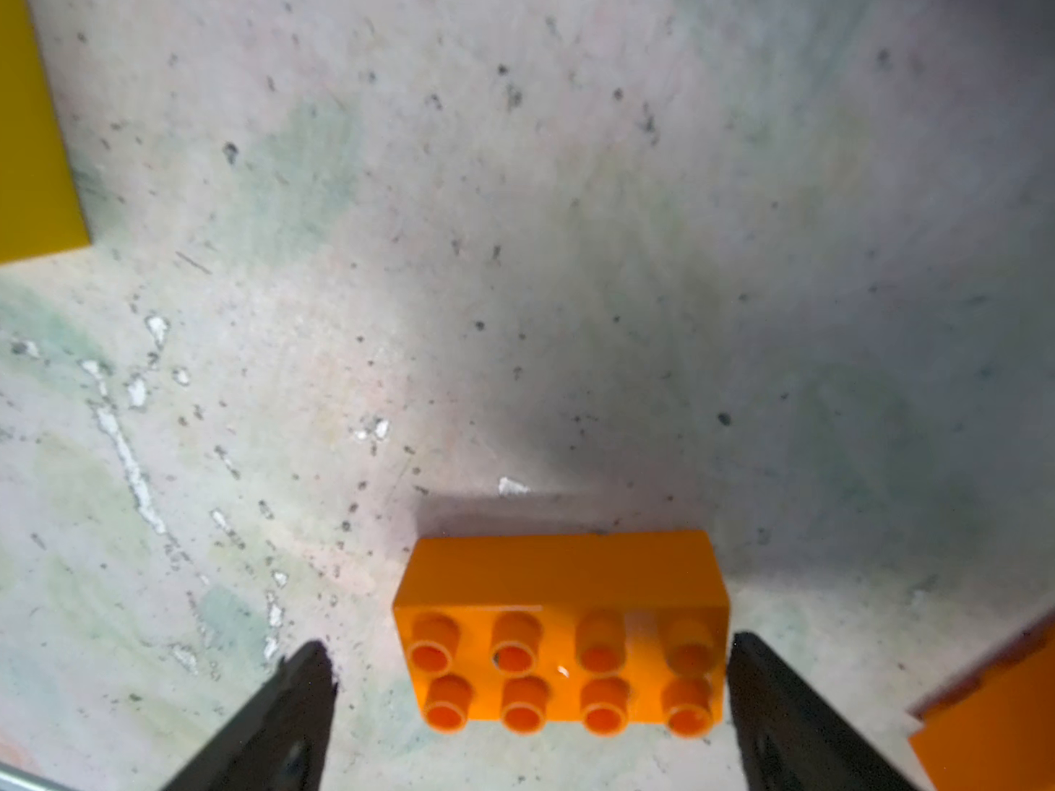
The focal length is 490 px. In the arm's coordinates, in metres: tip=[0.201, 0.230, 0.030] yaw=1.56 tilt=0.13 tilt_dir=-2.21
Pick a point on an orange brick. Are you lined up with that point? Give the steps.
Orange brick: pixel (563, 633)
Going straight down, the gripper lands at: (519, 654)
Offset right in the image: about 0.008 m
Offset up in the image: about 0.005 m
Image right, in the arm's axes = (cos(yaw), sin(yaw)) = (cos(1.56), sin(1.56)) = (0.011, 1.000)
Image up, in the arm's axes = (-sin(yaw), cos(yaw)) = (-1.000, 0.011)
Move = offset right * image right + offset up * image up = 0.008 * (0.011, 1.000) + 0.005 * (-1.000, 0.011) = (-0.005, 0.008) m
Target = tip + move = (0.201, 0.230) + (-0.005, 0.008) = (0.196, 0.238) m
Distance to move = sqrt((-0.005)^2 + 0.008^2) = 0.009 m
Lined up (within 0.02 m)? 0.009 < 0.02, so yes
